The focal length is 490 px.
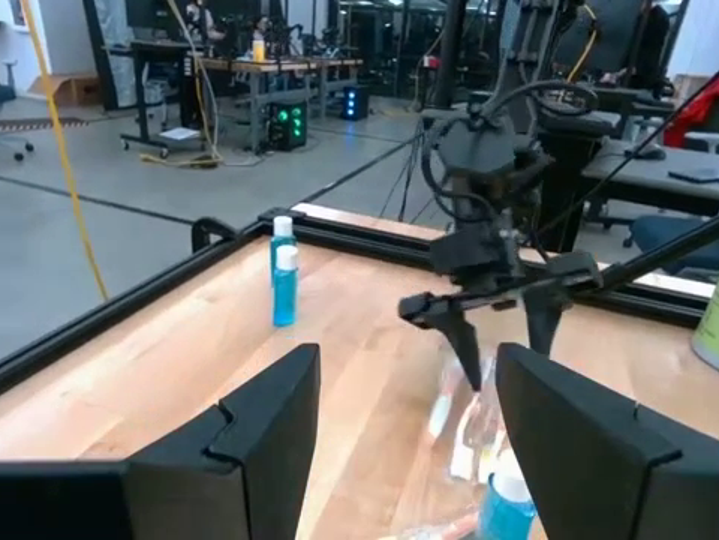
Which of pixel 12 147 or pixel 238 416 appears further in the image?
pixel 12 147

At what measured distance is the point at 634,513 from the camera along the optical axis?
60 millimetres

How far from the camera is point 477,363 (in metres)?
0.447

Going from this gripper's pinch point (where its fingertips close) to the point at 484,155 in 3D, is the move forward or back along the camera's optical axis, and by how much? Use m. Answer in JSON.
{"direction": "forward", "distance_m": 0.291}

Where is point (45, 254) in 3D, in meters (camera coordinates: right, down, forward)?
(-1.727, -0.086, 2.657)

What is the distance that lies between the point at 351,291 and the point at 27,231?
3021mm

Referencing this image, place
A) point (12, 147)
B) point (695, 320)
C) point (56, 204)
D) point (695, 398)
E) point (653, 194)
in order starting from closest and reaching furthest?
point (695, 398) → point (695, 320) → point (653, 194) → point (56, 204) → point (12, 147)

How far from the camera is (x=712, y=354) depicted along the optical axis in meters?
0.541

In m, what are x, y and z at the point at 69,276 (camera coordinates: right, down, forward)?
(-1.470, 0.034, 2.450)

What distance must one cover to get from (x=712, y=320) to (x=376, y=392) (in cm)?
39.7

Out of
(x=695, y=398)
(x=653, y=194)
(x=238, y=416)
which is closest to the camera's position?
(x=238, y=416)

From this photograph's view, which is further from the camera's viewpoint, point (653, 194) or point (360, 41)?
point (360, 41)

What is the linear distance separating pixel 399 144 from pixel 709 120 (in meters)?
3.296

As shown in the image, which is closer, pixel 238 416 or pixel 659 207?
pixel 238 416

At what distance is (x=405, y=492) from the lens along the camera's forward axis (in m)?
0.361

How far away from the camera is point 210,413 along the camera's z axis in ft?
0.235

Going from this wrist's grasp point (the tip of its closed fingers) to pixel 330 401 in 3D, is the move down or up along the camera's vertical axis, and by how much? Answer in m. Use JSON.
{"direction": "down", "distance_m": 0.101}

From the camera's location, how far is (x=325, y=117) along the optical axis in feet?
21.755

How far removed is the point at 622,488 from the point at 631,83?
4062 mm

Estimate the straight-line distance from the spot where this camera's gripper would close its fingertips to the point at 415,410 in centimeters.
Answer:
35.5

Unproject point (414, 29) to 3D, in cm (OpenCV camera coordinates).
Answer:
(67.4, -296.8, 598.7)

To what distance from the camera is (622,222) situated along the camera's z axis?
3489mm

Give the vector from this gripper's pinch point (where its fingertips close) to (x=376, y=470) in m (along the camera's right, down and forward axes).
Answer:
(0.003, 0.137, 0.269)

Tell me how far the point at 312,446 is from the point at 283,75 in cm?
598.1

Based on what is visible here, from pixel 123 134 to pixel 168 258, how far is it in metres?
3.116

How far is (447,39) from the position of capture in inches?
50.69

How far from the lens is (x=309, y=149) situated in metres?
5.362
